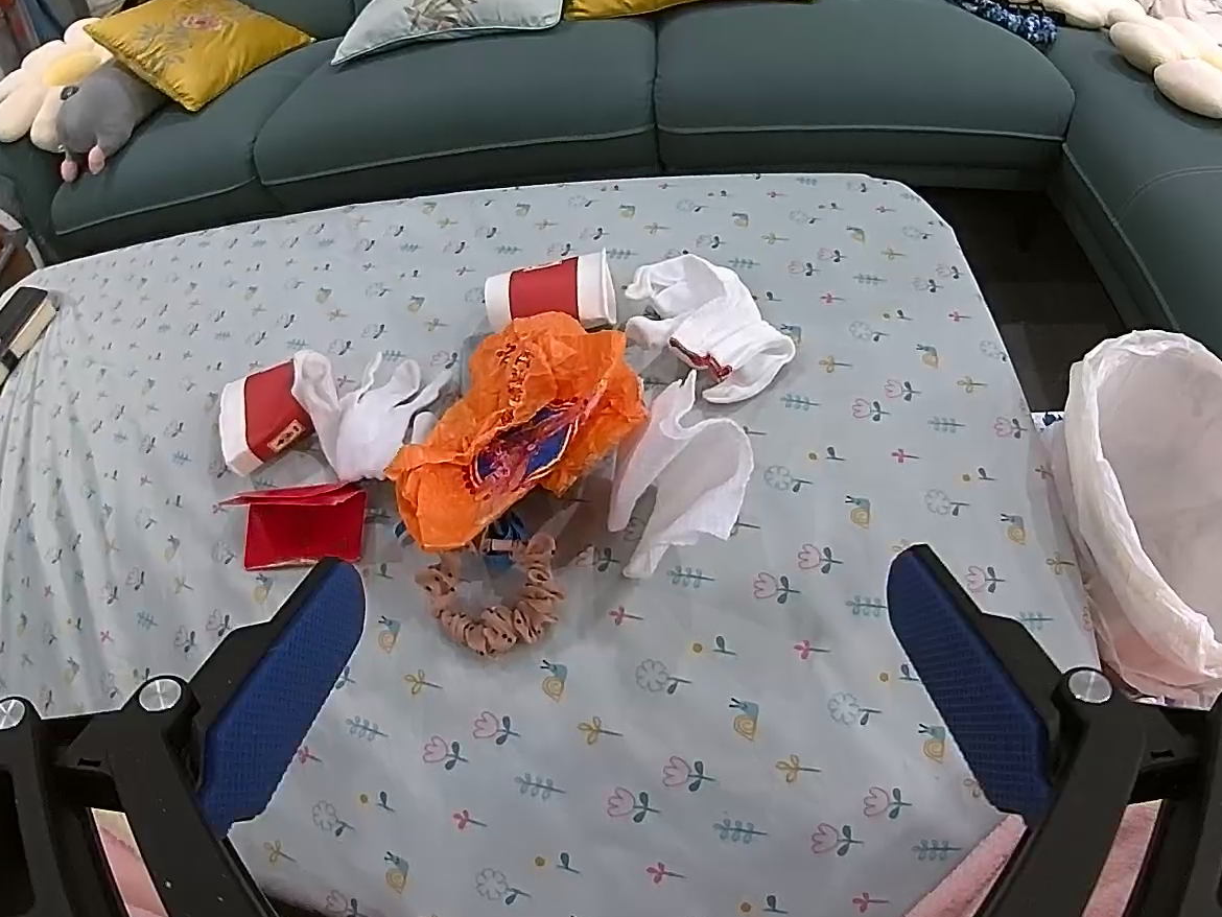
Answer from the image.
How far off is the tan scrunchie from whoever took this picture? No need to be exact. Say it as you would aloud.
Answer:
thirty centimetres
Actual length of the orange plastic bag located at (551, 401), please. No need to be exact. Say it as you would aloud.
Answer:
fifteen centimetres
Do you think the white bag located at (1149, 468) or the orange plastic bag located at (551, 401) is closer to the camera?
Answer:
the orange plastic bag
